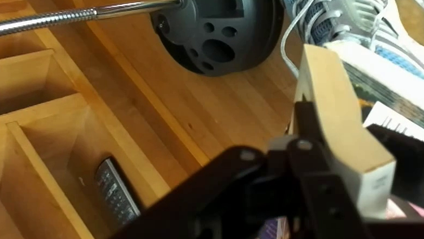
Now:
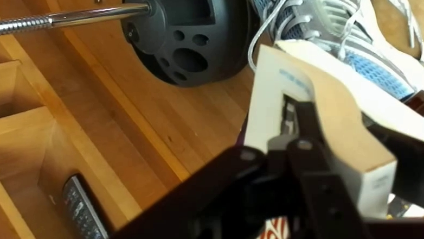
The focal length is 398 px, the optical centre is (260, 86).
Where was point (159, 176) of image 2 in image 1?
[180, 161]
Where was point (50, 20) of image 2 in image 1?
[94, 12]
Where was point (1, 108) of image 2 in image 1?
[34, 95]
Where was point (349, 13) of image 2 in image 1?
[377, 10]
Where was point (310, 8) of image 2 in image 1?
[340, 4]
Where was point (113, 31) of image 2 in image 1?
[136, 21]
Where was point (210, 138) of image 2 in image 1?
[230, 126]
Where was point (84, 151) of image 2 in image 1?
[117, 135]
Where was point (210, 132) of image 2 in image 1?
[230, 119]
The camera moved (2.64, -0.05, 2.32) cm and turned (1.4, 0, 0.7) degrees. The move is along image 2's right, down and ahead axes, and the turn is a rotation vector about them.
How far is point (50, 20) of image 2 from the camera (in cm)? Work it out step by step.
In image 1: (94, 12)
Lens distortion: small
With the camera's turn undone = (94, 12) rotated by (-1.4, 0, -0.7) degrees = (94, 24)
Parallax in x = 94 - 50 = 44 px
Pixels from centre = 94 - 260 = -166 px
Depth = (focal length · move right - pixels from centre · move ahead) / parallax = (398 · 2.64 - (-166) · 2.32) / 44 = (1050.72 - (-385.12)) / 44 = 1435.84 / 44 = 32.6 cm
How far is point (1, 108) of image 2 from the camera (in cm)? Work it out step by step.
In image 1: (34, 95)
Lens distortion: small
With the camera's turn undone = (34, 95) rotated by (-1.4, 0, -0.7) degrees = (34, 108)
Parallax in x = 34 - 1 = 33 px
Pixels from centre = 34 - 260 = -226 px
Depth = (focal length · move right - pixels from centre · move ahead) / parallax = (398 · 2.64 - (-226) · 2.32) / 33 = (1050.72 - (-524.32)) / 33 = 1575.04 / 33 = 47.7 cm
